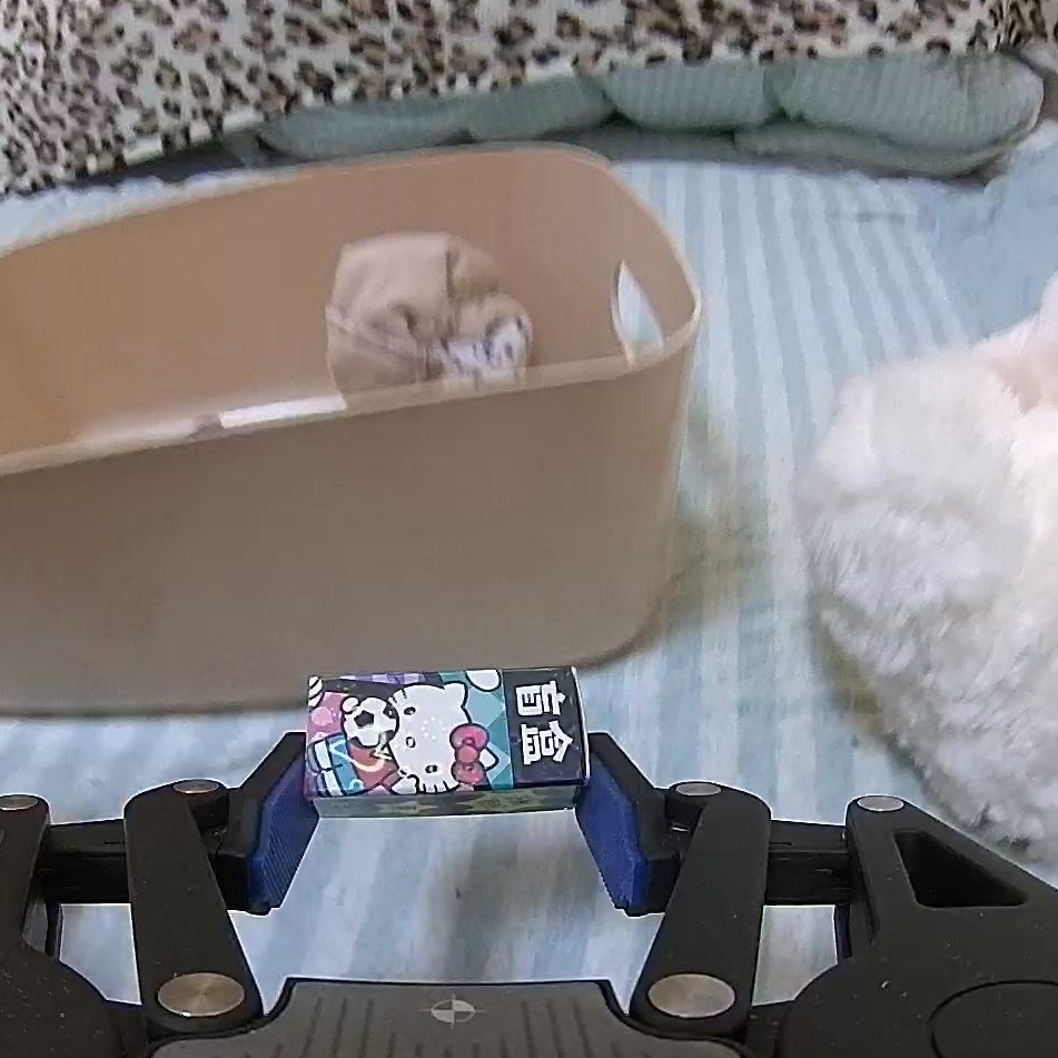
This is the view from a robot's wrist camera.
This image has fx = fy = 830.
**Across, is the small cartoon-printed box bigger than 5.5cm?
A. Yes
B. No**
B

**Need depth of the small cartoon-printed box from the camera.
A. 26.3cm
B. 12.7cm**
B

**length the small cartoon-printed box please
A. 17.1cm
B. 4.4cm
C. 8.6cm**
B

